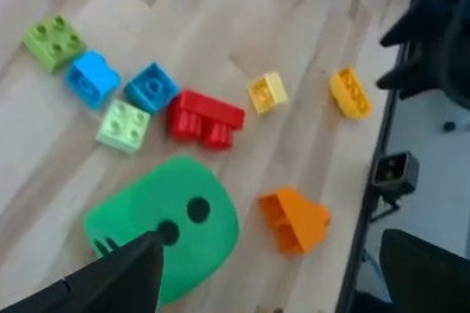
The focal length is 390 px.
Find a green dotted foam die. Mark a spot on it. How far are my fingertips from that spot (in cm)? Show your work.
Where the fingertips would meet: pixel (276, 245), depth ≈ 11.0 cm
Green dotted foam die: pixel (174, 203), depth ≈ 24.9 cm
Forward = object depth − fingertip depth = 24.9 − 11.0 = 13.9 cm
Right of the fingertips ≈ -5.2 cm
Down from the fingertips ≈ -0.3 cm
Total distance = √(forward² + right² + down²) = √(13.9² + (-5.2)² + (-0.3)²) = 14.8 cm
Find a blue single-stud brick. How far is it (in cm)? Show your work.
Position in the image: (92, 79)
Edge pixels: (75, 60), (108, 95)
Size in pixels = √((108 − 75)² + (95 − 60)²) = 48 px
Real size ≈ 3.4 cm
Distance = focal length × real size / size in pixels = 390 × 3.4 / 48 = 27.6 cm
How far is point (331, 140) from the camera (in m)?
0.463
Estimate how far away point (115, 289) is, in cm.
7.5
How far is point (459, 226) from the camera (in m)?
2.124
